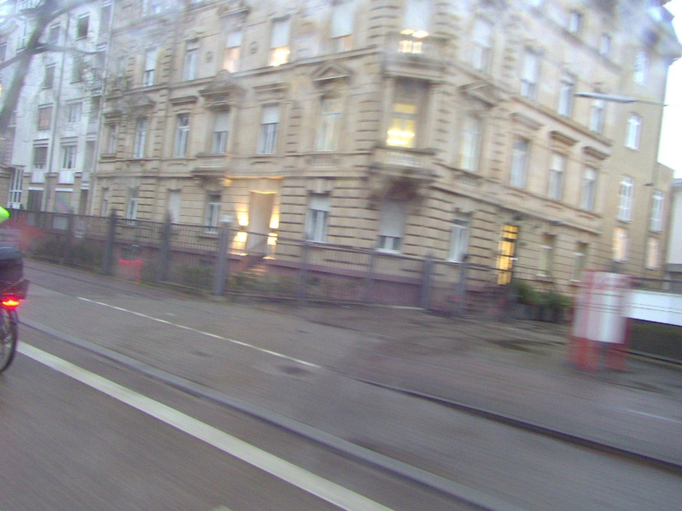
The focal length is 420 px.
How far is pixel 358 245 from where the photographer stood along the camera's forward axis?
16041 millimetres

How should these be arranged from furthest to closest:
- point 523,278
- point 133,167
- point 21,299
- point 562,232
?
1. point 133,167
2. point 562,232
3. point 523,278
4. point 21,299

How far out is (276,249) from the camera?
703 inches

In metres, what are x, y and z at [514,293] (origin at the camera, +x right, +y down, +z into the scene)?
(6.20, 1.31, 15.18)

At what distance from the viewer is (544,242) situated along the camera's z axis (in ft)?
68.4

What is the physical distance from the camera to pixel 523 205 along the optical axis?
63.6ft

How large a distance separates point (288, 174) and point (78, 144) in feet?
57.5

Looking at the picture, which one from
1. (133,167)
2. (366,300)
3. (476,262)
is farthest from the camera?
(133,167)

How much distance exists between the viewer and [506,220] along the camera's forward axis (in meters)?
18.8

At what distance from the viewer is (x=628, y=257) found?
24663 mm

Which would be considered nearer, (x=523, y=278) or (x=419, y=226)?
(x=419, y=226)

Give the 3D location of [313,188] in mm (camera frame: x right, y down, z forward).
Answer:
(-1115, -2648, 17191)

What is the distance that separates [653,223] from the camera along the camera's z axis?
26.0 metres

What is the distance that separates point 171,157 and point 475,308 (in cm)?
1698

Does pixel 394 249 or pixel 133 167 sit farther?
pixel 133 167

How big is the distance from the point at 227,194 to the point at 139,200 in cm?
655

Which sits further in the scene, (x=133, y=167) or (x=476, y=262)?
(x=133, y=167)

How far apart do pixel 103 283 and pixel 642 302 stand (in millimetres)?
14259

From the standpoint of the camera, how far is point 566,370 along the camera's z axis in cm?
763

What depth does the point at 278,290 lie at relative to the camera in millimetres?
12672

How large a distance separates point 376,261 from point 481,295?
227 inches

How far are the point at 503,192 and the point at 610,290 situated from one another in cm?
1168

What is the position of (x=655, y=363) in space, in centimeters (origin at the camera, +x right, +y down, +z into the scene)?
(694, 230, 942)
